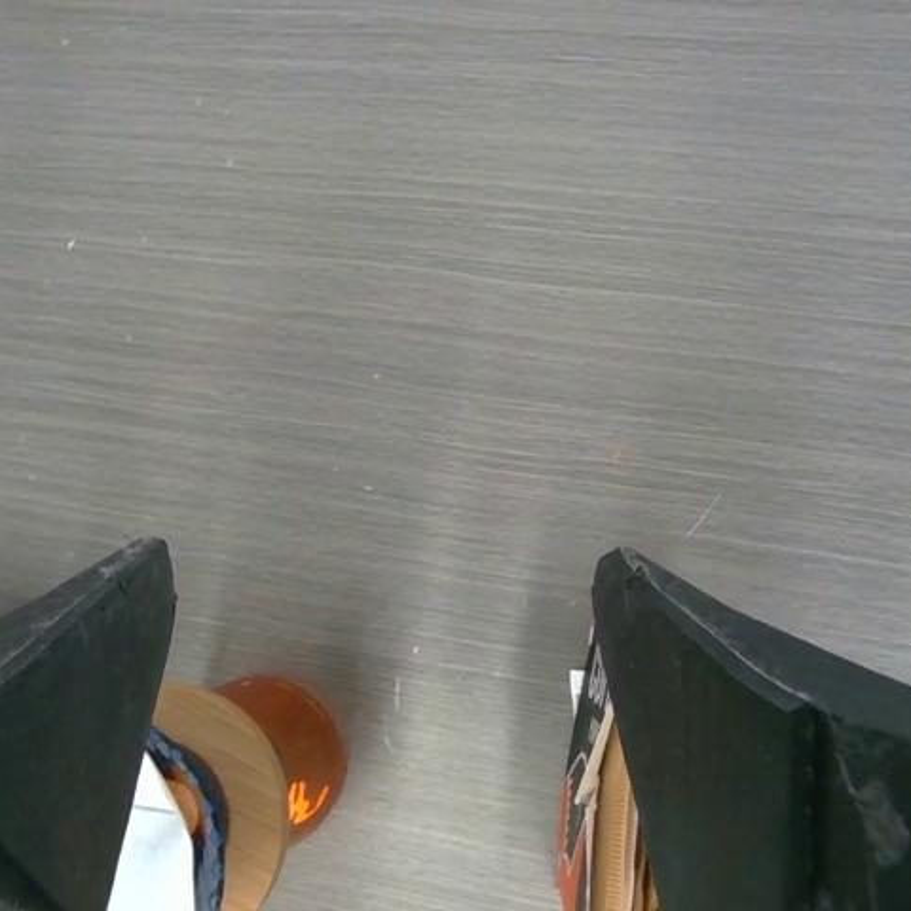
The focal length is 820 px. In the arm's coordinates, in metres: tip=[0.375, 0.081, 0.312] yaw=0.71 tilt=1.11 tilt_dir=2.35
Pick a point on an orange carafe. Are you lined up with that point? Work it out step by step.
Orange carafe: at (276, 701)
Spot straight below the gripper: (472, 628)
Offset right in the picture ≈ -0.102 m
Offset up in the picture ≈ -0.037 m
Picture right, in the arm's axes = (cos(yaw), sin(yaw)) = (cos(0.71), sin(0.71)) = (0.758, 0.652)
Picture up, in the arm's axes = (-sin(yaw), cos(yaw)) = (-0.652, 0.758)
Move = offset right × picture right + offset up × picture up = -0.102 × (0.758, 0.652) + (-0.037) × (-0.652, 0.758) = (-0.053, -0.095) m
Goal = tip + move = (0.375, 0.081) + (-0.053, -0.095) = (0.322, -0.014) m
Distance to move = √((-0.053)² + (-0.095)²) = 0.109 m
Lined up (within 0.02 m)? 0.109 ≥ 0.02, so no
